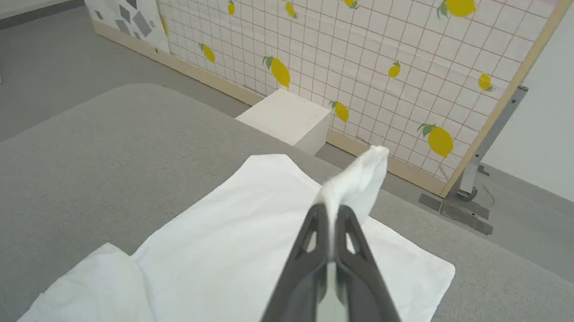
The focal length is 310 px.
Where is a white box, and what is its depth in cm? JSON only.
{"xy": [292, 119], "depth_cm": 100.8}
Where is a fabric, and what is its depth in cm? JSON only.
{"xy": [82, 184], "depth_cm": 45.1}
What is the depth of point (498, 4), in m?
0.656
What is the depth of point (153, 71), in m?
1.366
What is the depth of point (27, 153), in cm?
48.7
